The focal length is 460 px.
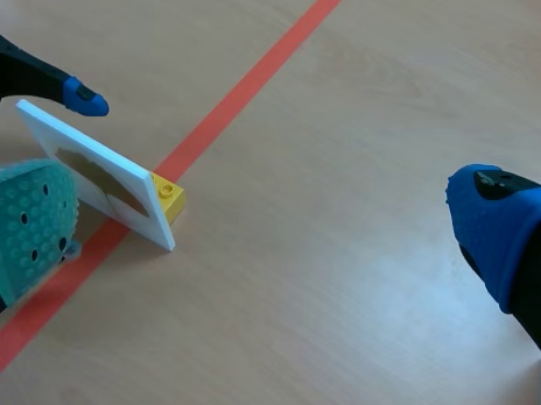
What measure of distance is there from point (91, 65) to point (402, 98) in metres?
0.274

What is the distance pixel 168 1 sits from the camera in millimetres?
439

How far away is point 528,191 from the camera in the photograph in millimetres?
84

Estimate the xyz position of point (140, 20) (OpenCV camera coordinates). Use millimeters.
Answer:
(-122, -172, 427)

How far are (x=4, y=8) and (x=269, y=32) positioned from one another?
0.831ft

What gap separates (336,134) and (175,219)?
0.470 feet

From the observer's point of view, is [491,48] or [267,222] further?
[491,48]

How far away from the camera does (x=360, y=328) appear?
0.302 meters

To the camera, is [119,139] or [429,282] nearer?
[429,282]

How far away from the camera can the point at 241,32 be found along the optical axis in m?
0.420

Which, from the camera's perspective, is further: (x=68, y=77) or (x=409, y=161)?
(x=409, y=161)

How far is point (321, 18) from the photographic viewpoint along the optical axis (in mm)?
428

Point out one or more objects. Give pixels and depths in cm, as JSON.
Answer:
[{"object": "card", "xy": [102, 173], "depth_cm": 27.2}]

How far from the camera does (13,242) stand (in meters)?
0.096

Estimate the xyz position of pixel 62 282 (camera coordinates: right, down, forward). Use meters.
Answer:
(-0.138, 0.053, 0.318)

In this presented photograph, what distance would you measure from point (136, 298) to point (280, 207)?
0.380 feet

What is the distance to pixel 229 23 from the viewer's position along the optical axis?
0.425 metres

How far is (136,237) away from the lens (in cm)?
33.1
